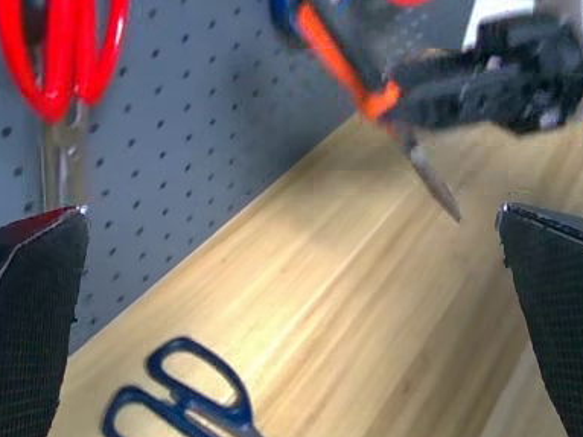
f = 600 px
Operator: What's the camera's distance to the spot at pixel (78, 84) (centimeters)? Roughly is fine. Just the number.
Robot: 26
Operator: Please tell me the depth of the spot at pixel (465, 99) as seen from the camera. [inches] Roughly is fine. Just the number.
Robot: 12
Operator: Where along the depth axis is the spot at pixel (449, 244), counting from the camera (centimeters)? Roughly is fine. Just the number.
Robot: 48
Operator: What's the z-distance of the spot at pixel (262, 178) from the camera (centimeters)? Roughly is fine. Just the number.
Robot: 53
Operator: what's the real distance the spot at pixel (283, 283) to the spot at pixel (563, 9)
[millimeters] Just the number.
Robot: 248
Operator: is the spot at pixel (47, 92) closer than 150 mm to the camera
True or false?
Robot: False
